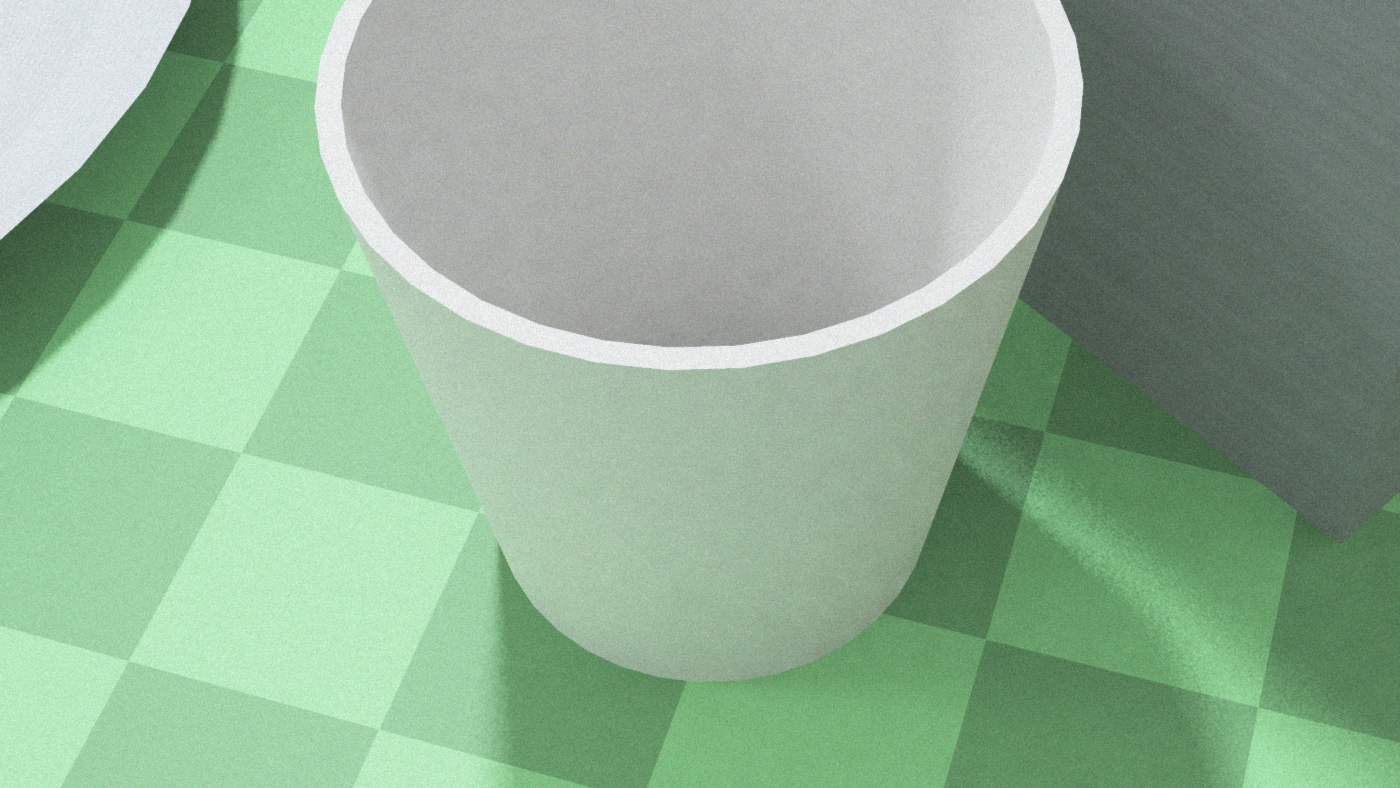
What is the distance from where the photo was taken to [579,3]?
0.31 metres

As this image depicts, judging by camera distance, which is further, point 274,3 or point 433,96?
point 274,3

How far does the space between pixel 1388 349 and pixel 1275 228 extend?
0.02 m

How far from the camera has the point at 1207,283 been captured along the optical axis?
32.1cm

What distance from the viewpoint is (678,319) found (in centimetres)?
35.1

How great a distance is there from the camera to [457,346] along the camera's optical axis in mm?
259

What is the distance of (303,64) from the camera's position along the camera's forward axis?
39.6cm

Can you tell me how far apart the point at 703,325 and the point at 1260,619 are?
9.1cm

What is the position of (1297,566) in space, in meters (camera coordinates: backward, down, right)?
(-0.329, 0.024, 0.083)

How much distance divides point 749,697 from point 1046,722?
0.04 m

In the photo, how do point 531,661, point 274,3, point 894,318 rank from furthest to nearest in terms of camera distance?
point 274,3 → point 531,661 → point 894,318

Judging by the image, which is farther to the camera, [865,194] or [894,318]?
[865,194]

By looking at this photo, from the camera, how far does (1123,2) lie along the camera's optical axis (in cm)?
30.2

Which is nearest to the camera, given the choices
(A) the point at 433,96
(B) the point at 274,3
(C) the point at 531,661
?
(A) the point at 433,96

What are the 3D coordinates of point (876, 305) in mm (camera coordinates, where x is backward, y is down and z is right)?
(-335, -13, 25)

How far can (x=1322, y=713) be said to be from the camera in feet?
1.03

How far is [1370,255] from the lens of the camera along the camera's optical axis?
0.959ft

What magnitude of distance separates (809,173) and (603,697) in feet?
0.26

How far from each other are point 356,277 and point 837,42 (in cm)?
9.4

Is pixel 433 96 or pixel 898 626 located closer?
pixel 433 96

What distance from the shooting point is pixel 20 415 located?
1.152 feet

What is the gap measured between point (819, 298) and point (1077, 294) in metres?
0.04

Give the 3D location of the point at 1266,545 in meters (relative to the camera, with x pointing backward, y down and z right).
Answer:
(-0.331, 0.021, 0.080)
